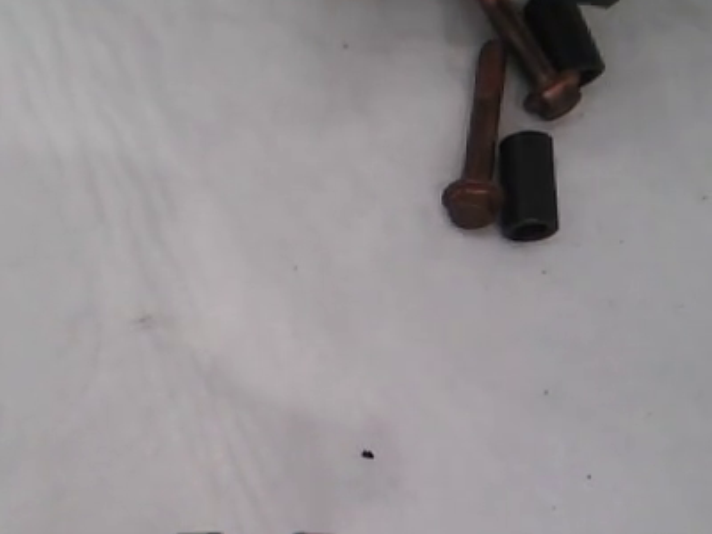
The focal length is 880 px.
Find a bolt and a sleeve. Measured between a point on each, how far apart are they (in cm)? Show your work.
Bolt: at (479, 137), depth ≈ 31.6 cm
Sleeve: at (529, 164), depth ≈ 30.7 cm
Gap in the image plane ≈ 1.9 cm
Depth gap = 31.6 − 30.7 = 0.9 cm
Distance = √(gap in the image plane² + depth gap²) = √(1.9² + 0.9²) = 2.1 cm
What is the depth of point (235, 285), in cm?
29.0
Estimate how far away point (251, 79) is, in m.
0.322
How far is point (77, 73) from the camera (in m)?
0.308
